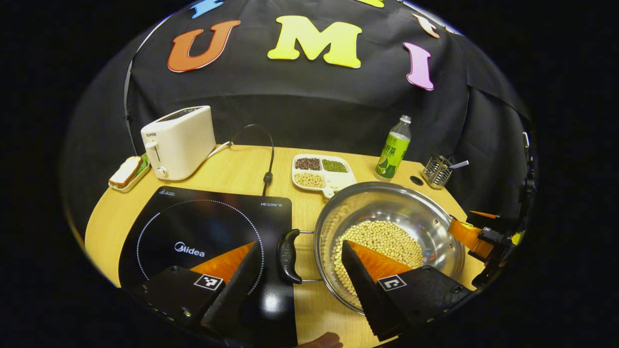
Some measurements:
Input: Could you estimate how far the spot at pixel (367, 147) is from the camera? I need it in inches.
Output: Around 24.8 in
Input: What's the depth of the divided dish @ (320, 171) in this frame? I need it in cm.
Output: Around 36.9 cm
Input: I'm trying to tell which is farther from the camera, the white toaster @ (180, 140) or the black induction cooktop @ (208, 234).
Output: The white toaster
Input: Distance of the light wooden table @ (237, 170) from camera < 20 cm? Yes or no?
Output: No
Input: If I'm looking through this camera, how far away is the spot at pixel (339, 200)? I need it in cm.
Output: Around 21.5 cm
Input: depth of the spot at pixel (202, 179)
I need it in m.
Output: Around 0.310 m
